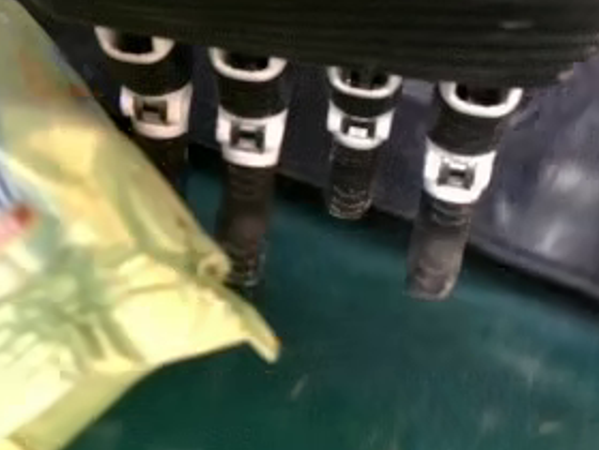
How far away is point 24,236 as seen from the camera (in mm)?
73

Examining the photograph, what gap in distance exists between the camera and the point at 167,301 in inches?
2.99

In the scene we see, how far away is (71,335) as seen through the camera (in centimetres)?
7.6

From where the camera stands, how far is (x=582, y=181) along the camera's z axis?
200 mm

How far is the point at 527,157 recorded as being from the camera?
206mm

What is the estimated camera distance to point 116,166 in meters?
0.075

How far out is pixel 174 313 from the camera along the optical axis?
0.076m

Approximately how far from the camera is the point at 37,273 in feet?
0.244
